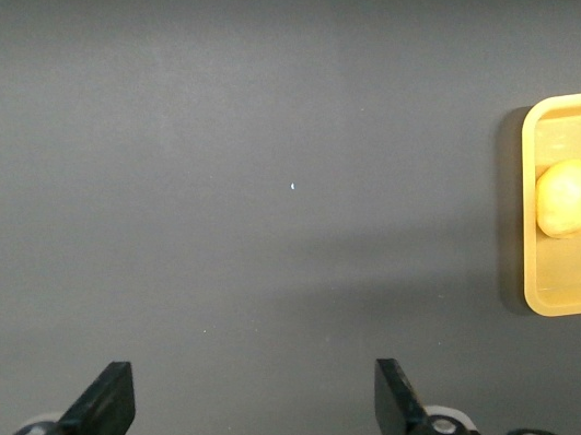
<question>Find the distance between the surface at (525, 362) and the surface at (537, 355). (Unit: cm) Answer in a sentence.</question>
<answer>The straight-line distance between the surface at (525, 362) and the surface at (537, 355) is 1.8 cm.</answer>
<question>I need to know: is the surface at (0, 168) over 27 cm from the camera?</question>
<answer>yes</answer>
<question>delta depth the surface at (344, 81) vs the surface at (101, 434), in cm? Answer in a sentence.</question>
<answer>The camera's distance to the surface at (344, 81) is greater than its distance to the surface at (101, 434) by 38.5 cm.</answer>
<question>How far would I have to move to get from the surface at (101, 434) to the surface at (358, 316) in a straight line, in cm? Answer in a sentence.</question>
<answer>distance from the surface at (101, 434) to the surface at (358, 316) is roughly 45.8 cm</answer>
